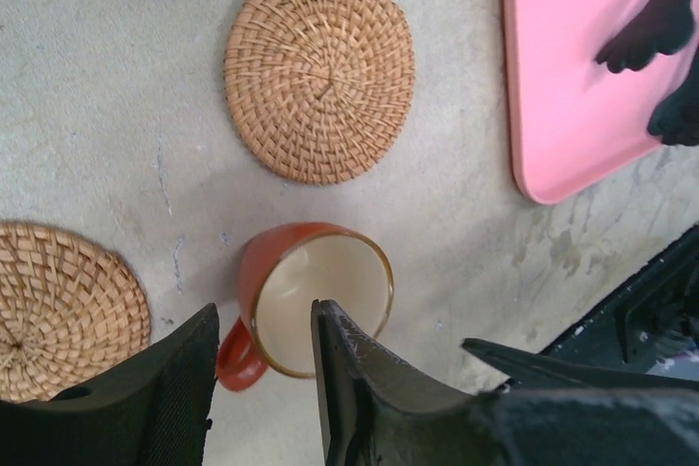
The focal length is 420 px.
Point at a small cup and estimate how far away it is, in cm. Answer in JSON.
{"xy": [309, 261], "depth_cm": 17.3}
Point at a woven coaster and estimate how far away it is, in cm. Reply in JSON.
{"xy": [319, 73], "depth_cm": 18.8}
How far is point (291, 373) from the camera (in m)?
0.167
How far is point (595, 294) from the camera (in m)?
0.356
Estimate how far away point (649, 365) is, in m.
0.408
